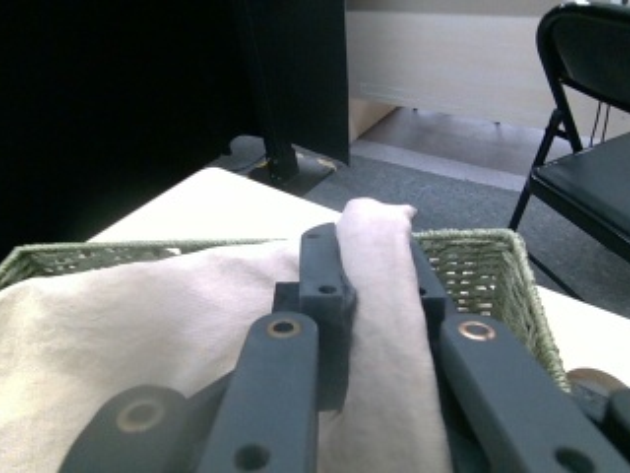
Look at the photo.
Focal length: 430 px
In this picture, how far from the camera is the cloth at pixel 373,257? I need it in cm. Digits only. 9.5
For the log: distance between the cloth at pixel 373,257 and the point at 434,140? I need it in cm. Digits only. 195.7
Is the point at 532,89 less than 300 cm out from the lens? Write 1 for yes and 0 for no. 1
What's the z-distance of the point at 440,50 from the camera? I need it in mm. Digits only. 1465
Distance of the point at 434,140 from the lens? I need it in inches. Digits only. 75.9
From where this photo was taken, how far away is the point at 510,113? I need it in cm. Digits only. 143.6
